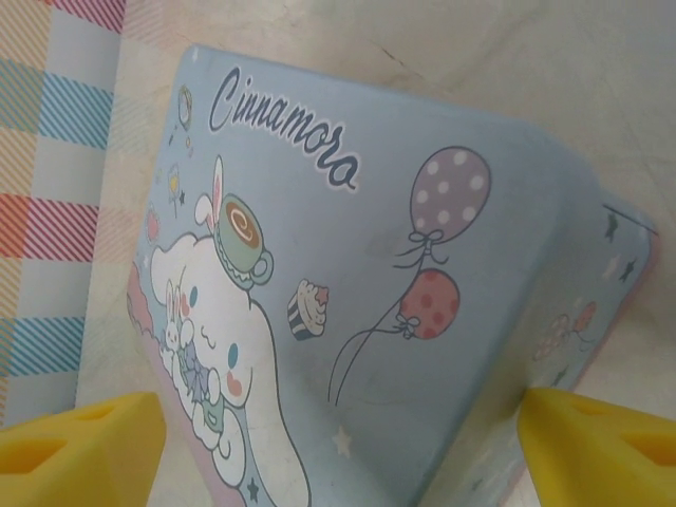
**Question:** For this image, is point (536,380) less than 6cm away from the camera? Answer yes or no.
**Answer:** No

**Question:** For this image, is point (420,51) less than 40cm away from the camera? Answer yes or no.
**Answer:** Yes

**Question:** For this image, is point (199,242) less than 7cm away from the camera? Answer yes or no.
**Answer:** No

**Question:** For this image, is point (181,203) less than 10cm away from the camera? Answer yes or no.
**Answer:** No

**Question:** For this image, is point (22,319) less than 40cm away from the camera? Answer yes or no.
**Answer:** No

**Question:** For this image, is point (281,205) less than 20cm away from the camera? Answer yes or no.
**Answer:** Yes

